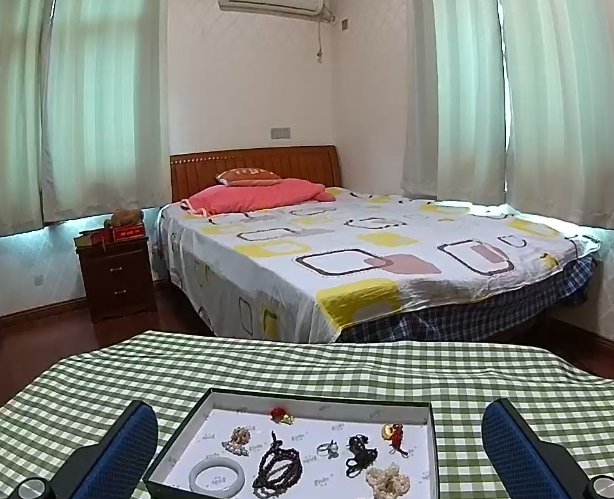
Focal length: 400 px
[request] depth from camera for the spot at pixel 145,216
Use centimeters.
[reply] The spot at pixel 145,216 sits about 255.5 cm away.
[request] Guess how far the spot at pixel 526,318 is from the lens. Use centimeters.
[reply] Around 127.0 cm.
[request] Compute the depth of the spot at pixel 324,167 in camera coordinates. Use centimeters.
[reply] The camera is 322.6 cm from the spot at pixel 324,167.
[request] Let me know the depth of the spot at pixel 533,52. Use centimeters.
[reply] About 155.2 cm.
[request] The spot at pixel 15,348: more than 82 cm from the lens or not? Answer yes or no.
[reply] yes
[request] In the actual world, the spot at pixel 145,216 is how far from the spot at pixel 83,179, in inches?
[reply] ~20.4 in
